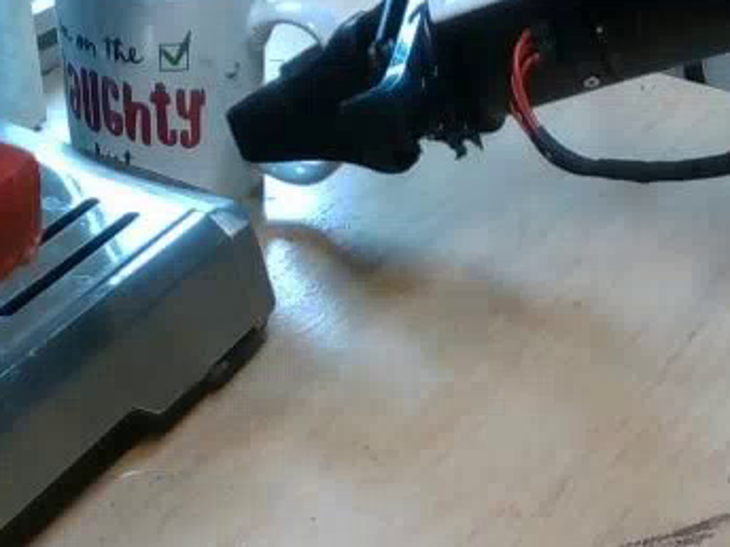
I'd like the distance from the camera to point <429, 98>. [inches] 17.4 in
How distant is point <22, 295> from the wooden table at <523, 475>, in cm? 16.6 cm
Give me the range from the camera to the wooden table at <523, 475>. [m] 0.411 m
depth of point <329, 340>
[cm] 46.8 cm
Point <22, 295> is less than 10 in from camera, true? nope
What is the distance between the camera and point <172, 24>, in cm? 47.9 cm
